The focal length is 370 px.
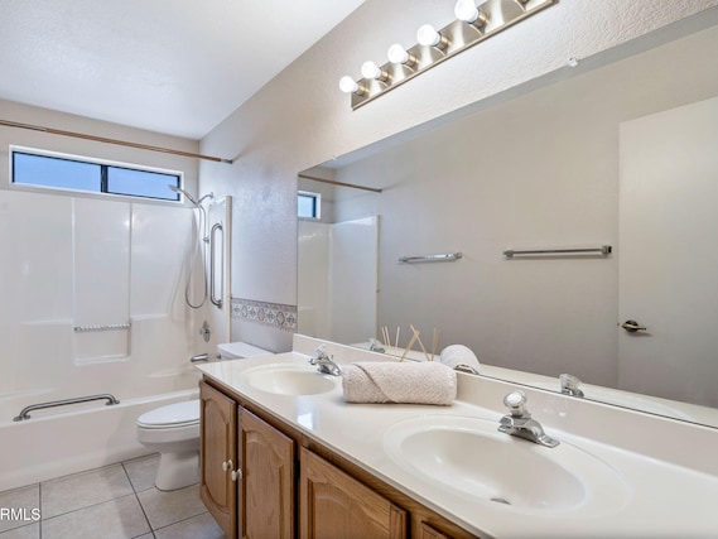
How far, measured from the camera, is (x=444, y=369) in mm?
1223

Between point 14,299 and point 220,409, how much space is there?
2.20 metres

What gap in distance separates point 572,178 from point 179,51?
221cm

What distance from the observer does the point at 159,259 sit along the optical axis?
3.29 m

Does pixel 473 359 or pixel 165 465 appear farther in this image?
pixel 165 465

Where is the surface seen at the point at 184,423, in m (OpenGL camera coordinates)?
(-0.98, -0.87, -2.09)

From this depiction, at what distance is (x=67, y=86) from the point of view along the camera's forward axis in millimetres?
2548

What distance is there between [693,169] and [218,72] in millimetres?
2481

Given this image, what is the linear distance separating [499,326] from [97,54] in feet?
8.65

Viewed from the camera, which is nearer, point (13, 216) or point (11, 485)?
point (11, 485)

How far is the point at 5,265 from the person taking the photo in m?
2.62

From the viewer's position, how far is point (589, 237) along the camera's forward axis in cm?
104

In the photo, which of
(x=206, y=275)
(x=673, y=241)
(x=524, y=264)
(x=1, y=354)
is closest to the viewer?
(x=673, y=241)

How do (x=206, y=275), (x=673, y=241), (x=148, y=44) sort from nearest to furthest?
(x=673, y=241)
(x=148, y=44)
(x=206, y=275)

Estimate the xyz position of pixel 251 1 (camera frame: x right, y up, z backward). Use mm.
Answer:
(-510, 1271, -1772)

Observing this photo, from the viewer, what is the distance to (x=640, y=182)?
37.6 inches

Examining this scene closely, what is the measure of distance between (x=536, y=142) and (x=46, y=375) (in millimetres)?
3472

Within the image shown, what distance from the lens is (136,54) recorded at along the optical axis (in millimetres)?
2180

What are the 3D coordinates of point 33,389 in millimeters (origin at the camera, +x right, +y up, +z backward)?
(-2369, -873, -2686)

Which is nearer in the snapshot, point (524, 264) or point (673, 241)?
point (673, 241)

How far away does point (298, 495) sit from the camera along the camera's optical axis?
110cm

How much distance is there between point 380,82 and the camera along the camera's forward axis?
162 centimetres

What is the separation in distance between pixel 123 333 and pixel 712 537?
3.56 m
